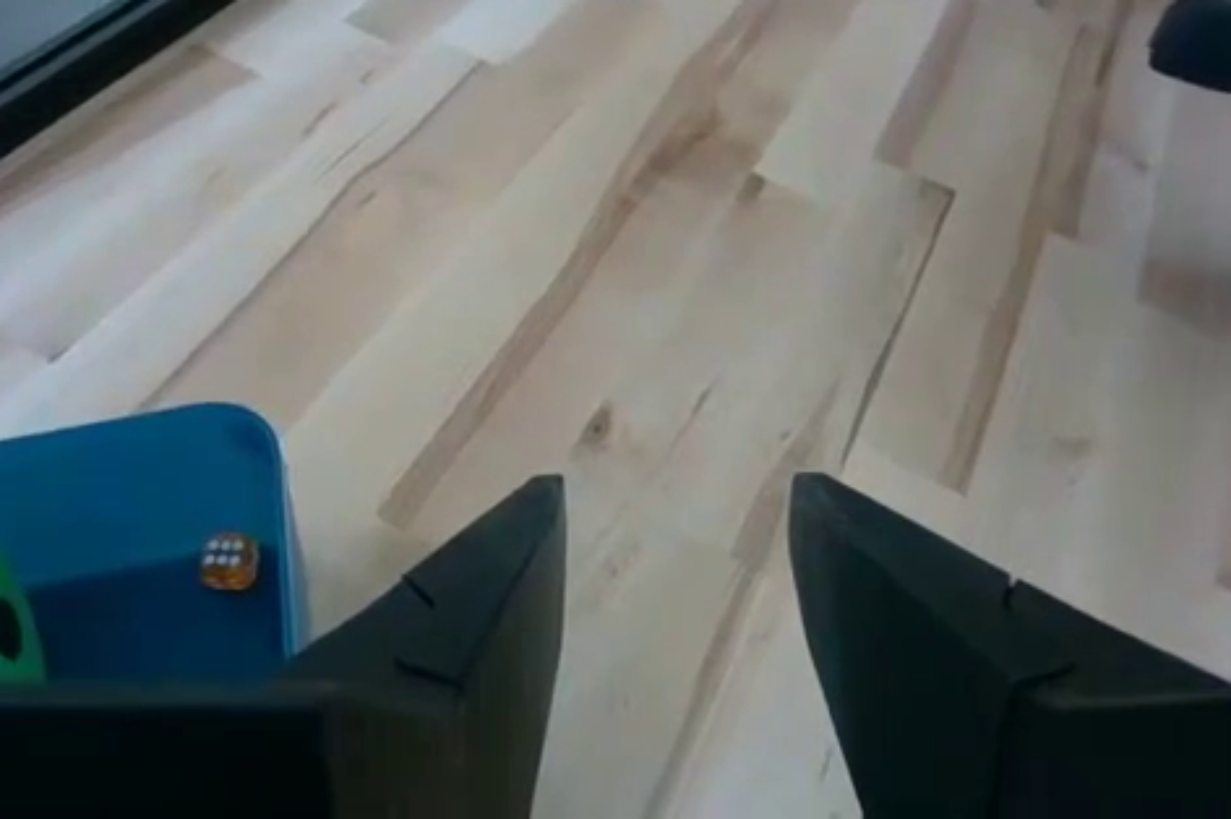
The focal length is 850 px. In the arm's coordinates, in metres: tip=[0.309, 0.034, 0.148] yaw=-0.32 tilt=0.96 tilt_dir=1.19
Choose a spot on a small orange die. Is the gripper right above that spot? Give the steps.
Small orange die: at (230, 549)
Spot straight below the gripper: (589, 748)
Gap right in the picture ≈ -0.111 m
Gap up in the picture ≈ 0.051 m
Picture right, in the arm's axes = (cos(yaw), sin(yaw)) = (cos(-0.32), sin(-0.32)) = (0.949, -0.315)
Picture up, in the arm's axes = (-sin(yaw), cos(yaw)) = (0.315, 0.949)
Move = gap right × picture right + gap up × picture up = -0.111 × (0.949, -0.315) + 0.051 × (0.315, 0.949) = (-0.089, 0.083) m
Goal = tip + move = (0.309, 0.034) + (-0.089, 0.083) = (0.220, 0.117) m
Distance to move = √((-0.089)² + 0.083²) = 0.122 m
Lined up (within 0.02 m)? 0.122 ≥ 0.02, so no
